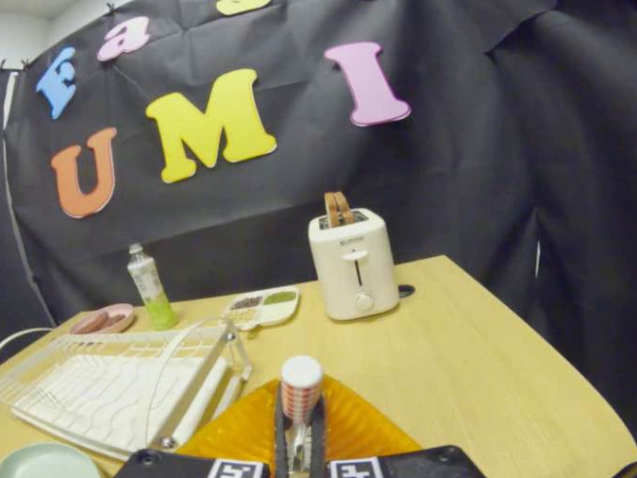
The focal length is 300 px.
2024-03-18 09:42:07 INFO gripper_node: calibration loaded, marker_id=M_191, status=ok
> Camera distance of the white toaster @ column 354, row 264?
Around 43.2 centimeters.
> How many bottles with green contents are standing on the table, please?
There is one bottle with green contents.
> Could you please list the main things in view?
There is a toaster, a bottle, a divided dish, a pink plate, a wire dish rack and a pale green dish on a wooden table, with colourful letters on a black backdrop and a gripper in front.
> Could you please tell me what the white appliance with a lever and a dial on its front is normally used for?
Toasting bread
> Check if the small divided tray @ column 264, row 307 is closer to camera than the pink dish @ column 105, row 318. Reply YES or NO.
YES
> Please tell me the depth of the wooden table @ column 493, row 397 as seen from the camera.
21.4 centimeters or so.
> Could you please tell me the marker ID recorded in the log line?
M_191
